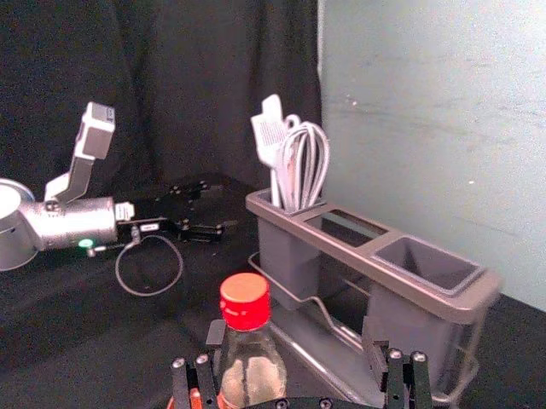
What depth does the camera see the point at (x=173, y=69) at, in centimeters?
~79.6 cm.
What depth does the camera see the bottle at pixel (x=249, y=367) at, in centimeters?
~19.6 cm.
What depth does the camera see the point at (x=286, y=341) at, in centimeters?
~36.4 cm.
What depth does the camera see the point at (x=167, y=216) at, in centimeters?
~43.3 cm.
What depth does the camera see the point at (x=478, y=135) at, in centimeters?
~69.7 cm.
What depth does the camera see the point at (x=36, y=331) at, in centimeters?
~40.3 cm.
